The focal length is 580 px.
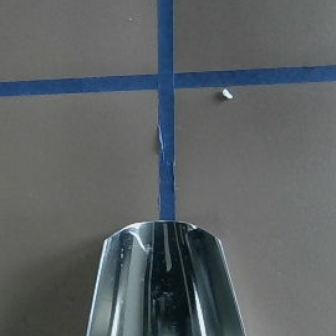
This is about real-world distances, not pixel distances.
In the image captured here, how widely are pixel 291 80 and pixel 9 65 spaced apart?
18.3cm

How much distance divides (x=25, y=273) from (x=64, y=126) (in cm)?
9.9

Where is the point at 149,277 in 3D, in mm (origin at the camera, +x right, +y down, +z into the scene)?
(-11, 66, 340)

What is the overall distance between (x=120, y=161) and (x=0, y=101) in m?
0.090

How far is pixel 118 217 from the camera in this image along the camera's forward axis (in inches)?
14.40

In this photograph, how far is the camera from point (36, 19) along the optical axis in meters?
0.384

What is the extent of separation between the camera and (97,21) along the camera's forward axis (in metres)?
0.382

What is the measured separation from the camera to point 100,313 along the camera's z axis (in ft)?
1.088

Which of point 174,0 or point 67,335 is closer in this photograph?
point 67,335

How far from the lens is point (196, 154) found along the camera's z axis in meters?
0.368

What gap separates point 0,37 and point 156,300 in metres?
0.202

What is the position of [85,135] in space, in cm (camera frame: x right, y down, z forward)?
(-5.4, -2.1, 37.3)

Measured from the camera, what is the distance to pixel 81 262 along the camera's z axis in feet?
1.191

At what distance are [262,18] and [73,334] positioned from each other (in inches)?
9.17

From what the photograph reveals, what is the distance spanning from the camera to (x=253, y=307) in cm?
35.6

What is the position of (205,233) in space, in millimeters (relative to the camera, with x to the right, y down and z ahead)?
(23, 39, 348)

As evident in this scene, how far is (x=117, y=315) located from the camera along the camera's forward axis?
0.332m

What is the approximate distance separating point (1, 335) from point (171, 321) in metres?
0.115

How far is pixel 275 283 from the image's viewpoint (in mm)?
357
